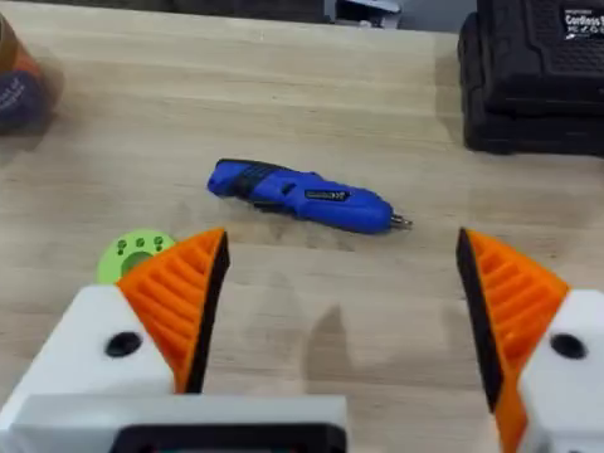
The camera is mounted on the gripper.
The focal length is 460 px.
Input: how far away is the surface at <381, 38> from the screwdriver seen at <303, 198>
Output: 26.9 cm.
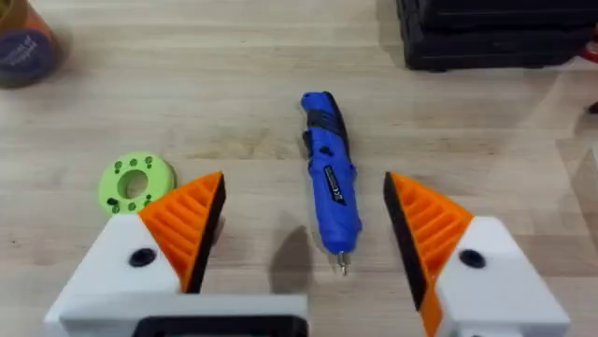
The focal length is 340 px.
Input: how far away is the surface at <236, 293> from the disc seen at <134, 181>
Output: 19.4 cm.
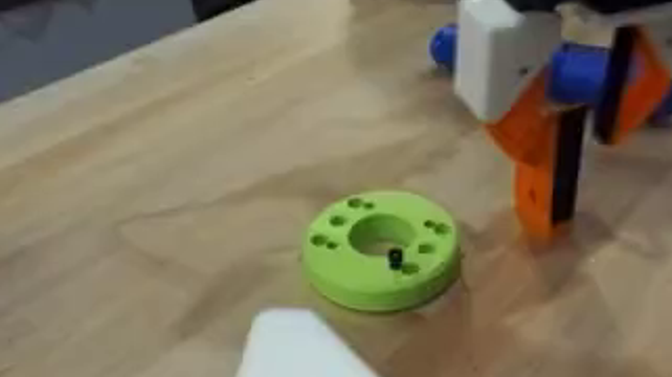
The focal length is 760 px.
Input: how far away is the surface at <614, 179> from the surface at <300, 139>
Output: 22.4 cm.
